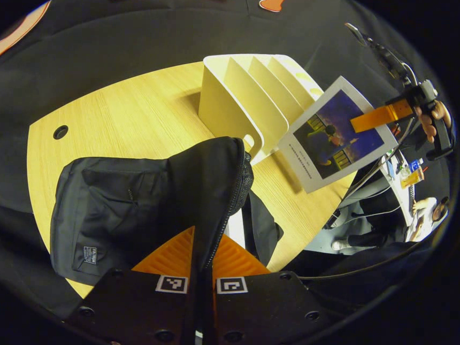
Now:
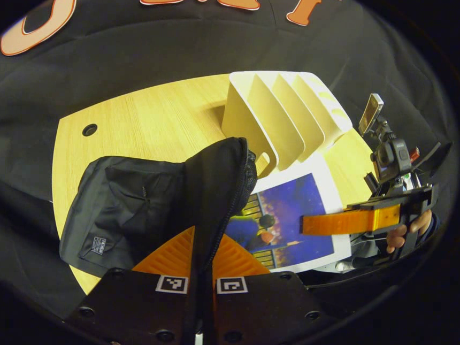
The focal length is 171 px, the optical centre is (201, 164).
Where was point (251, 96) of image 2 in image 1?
[227, 80]
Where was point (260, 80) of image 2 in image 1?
[236, 63]
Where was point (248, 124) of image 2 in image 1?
[228, 108]
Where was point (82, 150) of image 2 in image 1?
[54, 154]
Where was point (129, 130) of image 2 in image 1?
[101, 128]
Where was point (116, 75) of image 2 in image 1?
[84, 72]
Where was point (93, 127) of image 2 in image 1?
[64, 128]
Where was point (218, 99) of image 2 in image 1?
[192, 86]
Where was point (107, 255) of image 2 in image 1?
[101, 264]
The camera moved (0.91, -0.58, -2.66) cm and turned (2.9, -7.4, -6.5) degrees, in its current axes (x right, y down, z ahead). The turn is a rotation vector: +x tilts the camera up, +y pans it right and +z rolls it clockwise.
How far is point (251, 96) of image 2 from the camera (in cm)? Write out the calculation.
In image 1: (227, 80)
Lens distortion: too large to triangulate
Depth by eye ≈ 41.5 cm
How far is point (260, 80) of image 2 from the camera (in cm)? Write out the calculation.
In image 1: (236, 63)
Lens distortion: too large to triangulate
Depth by eye ≈ 35.9 cm
